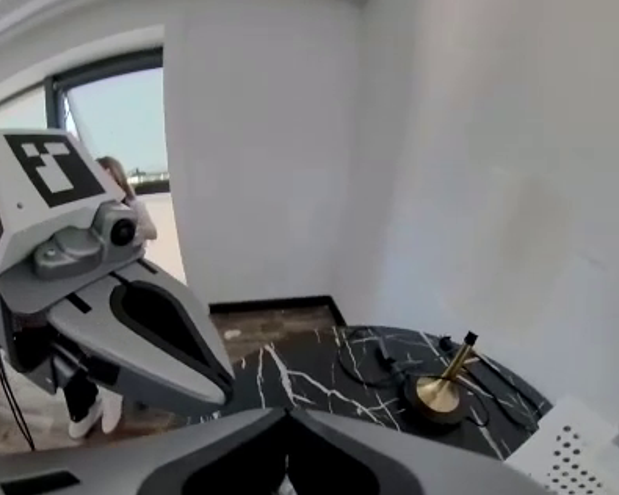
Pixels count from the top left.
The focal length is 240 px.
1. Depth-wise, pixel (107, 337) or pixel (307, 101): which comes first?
pixel (107, 337)
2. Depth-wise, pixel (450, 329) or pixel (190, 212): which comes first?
pixel (450, 329)
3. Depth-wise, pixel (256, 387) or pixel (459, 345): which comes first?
pixel (256, 387)
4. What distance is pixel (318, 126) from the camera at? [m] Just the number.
1.367
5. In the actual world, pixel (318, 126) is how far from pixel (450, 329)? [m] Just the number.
1.251
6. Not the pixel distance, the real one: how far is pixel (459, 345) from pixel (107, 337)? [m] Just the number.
0.648
